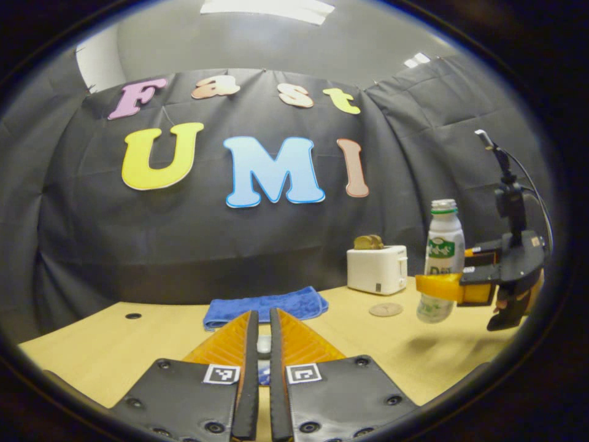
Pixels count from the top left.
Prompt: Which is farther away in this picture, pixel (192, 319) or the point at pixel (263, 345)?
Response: Pixel (192, 319)

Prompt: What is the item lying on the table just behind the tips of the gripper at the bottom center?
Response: It is a folded blue towel.

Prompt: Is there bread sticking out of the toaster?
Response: Yes, there is.

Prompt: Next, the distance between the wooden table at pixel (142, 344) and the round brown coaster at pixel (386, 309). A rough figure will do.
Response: Approx. 61 cm

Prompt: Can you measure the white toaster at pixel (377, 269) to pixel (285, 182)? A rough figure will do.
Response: Approx. 47 cm

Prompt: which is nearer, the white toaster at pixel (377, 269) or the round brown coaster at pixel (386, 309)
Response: The round brown coaster

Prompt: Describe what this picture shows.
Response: A fisheye view shows a gripper facing a light wooden table with a towel and a toaster on it, while another gripper on the right holds a bottle in front of a black curtain with colorful letters.

